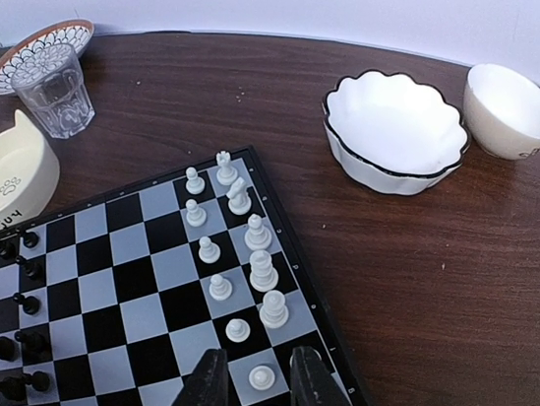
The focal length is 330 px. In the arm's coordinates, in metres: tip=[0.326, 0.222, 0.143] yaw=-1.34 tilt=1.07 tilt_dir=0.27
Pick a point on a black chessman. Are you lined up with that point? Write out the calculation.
Black chessman: pixel (30, 304)
Going straight down, the gripper lands at: (275, 384)
Gap right in the picture ≈ -0.190 m
Gap up in the picture ≈ 0.043 m
Picture right, in the arm's axes = (cos(yaw), sin(yaw)) = (cos(-1.34), sin(-1.34)) = (0.229, -0.973)
Picture up, in the arm's axes = (-sin(yaw), cos(yaw)) = (0.973, 0.229)
Move = gap right × picture right + gap up × picture up = -0.190 × (0.229, -0.973) + 0.043 × (0.973, 0.229) = (-0.002, 0.195) m
New position = tip + move = (0.326, 0.222) + (-0.002, 0.195) = (0.324, 0.417) m
Length of the move = √((-0.002)² + 0.195²) = 0.195 m
Lined up (within 0.02 m)? 0.195 ≥ 0.02, so no
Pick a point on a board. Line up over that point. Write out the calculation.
Board: pixel (128, 317)
Going straight down, the gripper lands at: (275, 384)
Gap right in the picture ≈ -0.103 m
Gap up in the picture ≈ 0.044 m
Picture right, in the arm's axes = (cos(yaw), sin(yaw)) = (cos(-1.34), sin(-1.34)) = (0.229, -0.973)
Picture up, in the arm's axes = (-sin(yaw), cos(yaw)) = (0.973, 0.229)
Move = gap right × picture right + gap up × picture up = -0.103 × (0.229, -0.973) + 0.044 × (0.973, 0.229) = (0.019, 0.110) m
New position = tip + move = (0.326, 0.222) + (0.019, 0.110) = (0.345, 0.332) m
Length of the move = √(0.019² + 0.110²) = 0.112 m
Lined up before the move (within 0.02 m)? 0.112 ≥ 0.02, so no
